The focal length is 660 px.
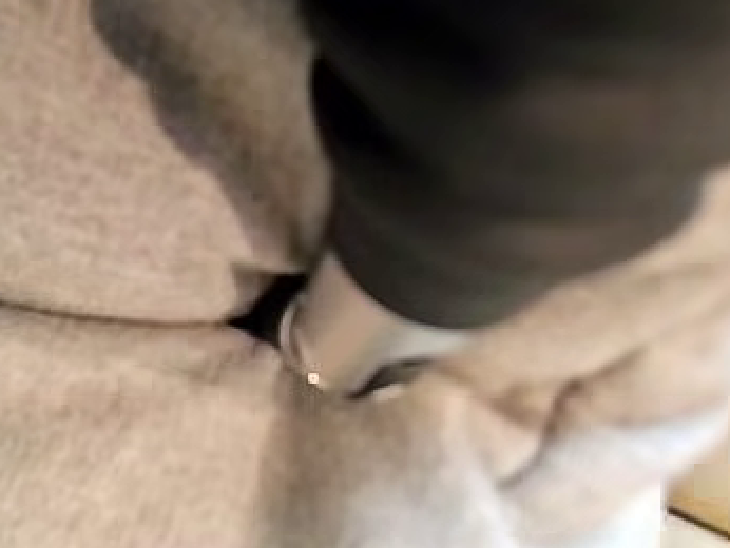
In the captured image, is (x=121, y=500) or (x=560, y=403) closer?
(x=121, y=500)

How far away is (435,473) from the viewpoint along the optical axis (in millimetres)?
96

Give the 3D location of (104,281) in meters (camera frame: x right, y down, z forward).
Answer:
(-0.031, 0.001, 0.075)

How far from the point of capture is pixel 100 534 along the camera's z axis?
76 millimetres

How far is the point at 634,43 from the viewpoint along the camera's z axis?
0.053m

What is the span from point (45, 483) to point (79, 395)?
0.035ft

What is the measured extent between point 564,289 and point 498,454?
0.030 meters

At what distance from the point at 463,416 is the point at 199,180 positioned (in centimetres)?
5.3

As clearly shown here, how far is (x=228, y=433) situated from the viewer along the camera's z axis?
88mm

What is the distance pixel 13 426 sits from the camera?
73mm

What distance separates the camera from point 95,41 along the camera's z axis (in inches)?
2.63

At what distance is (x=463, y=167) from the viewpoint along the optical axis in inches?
2.54

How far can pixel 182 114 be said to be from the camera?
0.233ft

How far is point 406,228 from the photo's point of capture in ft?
0.235

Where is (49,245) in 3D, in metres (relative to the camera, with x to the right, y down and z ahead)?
(-0.036, -0.003, 0.071)

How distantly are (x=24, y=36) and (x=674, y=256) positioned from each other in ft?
0.251

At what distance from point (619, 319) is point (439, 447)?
30mm

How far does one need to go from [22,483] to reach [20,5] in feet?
0.176

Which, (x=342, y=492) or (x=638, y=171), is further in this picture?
(x=342, y=492)

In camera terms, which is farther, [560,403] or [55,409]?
[560,403]

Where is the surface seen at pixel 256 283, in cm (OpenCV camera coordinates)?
(-1.4, 0.1, 8.6)
